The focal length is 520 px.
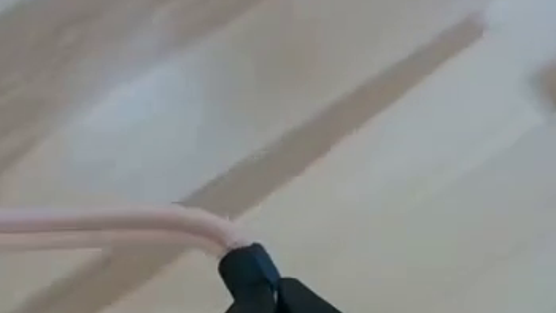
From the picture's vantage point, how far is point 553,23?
195 mm

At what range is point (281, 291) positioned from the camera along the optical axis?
96 millimetres

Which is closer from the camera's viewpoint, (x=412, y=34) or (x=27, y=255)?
(x=27, y=255)

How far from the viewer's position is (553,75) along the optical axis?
192 millimetres

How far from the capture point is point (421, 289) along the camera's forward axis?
6.81 inches

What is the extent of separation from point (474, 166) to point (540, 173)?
0.076ft

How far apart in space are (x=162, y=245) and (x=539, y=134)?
13.5 centimetres

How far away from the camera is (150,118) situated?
176mm

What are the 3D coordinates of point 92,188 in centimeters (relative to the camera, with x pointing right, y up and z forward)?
(-6.3, -1.1, 17.0)

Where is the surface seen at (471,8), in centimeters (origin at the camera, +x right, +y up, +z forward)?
(6.7, 5.1, 19.4)

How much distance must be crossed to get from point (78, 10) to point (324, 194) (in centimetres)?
10.8

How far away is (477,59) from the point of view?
19.0 cm

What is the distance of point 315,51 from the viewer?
0.186 metres

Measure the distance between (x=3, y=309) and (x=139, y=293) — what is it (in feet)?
0.150

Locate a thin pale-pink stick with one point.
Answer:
(38, 224)

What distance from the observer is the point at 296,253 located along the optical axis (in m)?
0.172

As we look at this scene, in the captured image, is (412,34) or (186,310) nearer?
(186,310)
